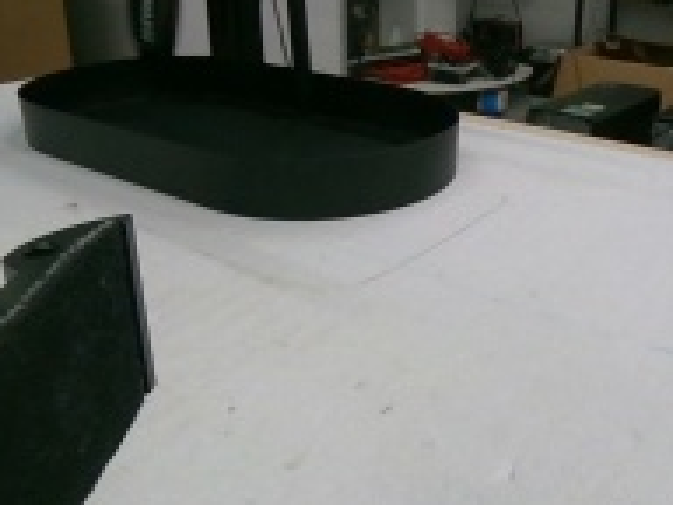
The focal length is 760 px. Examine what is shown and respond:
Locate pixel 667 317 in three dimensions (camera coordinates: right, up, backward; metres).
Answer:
(0.116, -0.023, -0.256)

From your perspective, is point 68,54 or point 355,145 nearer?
point 355,145

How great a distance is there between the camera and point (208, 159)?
0.357 m

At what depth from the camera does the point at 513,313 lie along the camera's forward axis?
0.872 ft

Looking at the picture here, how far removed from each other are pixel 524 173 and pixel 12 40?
1977 mm

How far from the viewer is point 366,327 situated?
0.261m

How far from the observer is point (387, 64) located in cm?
306.2

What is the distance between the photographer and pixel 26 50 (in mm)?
2101

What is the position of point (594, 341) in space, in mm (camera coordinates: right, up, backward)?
(85, -30, -245)

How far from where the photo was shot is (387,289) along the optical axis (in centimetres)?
28.7

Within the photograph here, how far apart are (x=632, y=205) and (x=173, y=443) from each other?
24.3 cm

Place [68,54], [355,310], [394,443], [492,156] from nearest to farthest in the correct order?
[394,443] < [355,310] < [492,156] < [68,54]

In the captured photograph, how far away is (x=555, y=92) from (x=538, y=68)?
501 millimetres

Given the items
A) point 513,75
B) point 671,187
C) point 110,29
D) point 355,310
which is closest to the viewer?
point 355,310

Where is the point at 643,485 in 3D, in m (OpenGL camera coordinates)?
(0.076, -0.058, -0.185)

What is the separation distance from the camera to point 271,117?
1.686 ft

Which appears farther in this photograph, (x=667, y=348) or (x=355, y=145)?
(x=355, y=145)

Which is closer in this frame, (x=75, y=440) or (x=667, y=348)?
(x=75, y=440)

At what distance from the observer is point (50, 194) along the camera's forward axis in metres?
0.395

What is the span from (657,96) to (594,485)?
1809 millimetres

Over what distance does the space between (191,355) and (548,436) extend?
0.115 meters

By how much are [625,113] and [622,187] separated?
1.431 m

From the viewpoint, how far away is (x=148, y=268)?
12.36 inches
